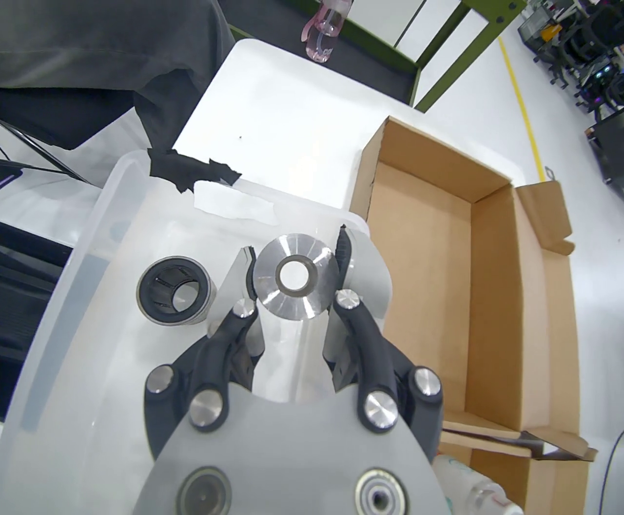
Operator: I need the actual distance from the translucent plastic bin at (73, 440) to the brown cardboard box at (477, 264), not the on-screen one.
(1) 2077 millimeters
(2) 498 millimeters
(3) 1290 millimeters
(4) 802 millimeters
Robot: (2) 498 millimeters
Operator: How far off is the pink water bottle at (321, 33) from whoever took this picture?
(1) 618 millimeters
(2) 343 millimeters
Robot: (1) 618 millimeters
